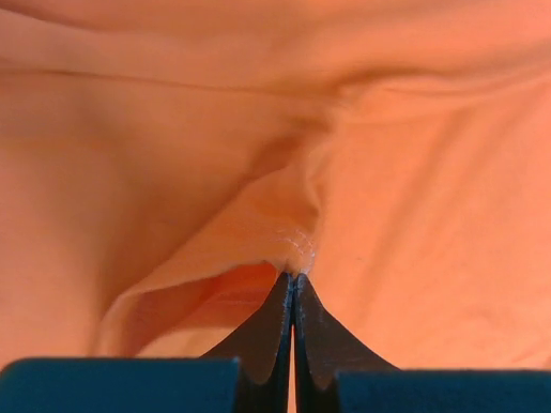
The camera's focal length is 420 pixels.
range to the point at (369, 52): 6.8 inches
closer to camera (the point at (503, 350) vs the point at (115, 181)): the point at (115, 181)
the point at (395, 116) camera range: 7.3 inches
Euclidean the point at (395, 116)–the point at (503, 350): 7.8 inches
the point at (210, 276) z distance from camera: 6.8 inches
Euclidean distance the point at (210, 276) to the point at (115, 181): 2.1 inches
